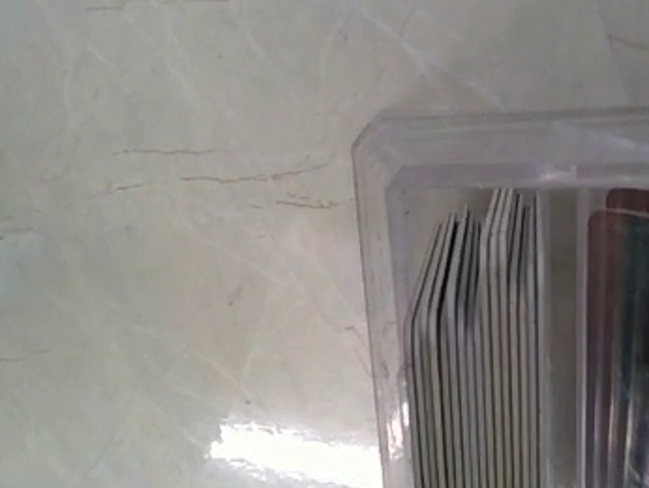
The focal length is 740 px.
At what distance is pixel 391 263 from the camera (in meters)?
0.133

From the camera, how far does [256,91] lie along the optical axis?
136mm

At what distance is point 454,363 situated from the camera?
0.315ft

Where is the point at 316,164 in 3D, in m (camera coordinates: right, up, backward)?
(-0.001, 0.014, -0.135)

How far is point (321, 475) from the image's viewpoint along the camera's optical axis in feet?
0.494

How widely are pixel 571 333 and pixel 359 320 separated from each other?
42 millimetres

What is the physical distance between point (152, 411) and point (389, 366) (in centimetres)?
5.5

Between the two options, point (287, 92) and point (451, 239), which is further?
point (287, 92)

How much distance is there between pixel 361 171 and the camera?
13.3 centimetres

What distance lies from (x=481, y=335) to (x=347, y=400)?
54 millimetres

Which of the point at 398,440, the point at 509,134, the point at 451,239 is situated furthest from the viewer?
the point at 398,440

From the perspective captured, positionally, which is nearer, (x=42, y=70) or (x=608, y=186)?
(x=608, y=186)

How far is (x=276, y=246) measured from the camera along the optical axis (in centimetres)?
14.2

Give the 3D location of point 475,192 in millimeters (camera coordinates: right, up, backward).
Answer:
(24, 8, -118)

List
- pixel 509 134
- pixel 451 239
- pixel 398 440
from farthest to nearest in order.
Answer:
1. pixel 398 440
2. pixel 509 134
3. pixel 451 239

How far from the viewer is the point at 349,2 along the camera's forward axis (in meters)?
0.127

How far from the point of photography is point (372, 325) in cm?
13.9

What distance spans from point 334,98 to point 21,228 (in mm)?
73

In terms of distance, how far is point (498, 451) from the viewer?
9.6 centimetres

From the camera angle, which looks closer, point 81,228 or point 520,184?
point 520,184

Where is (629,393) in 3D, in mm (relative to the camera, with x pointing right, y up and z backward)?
(47, -23, -108)

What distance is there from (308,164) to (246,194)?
0.014m

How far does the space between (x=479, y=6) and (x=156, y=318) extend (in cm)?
8.6
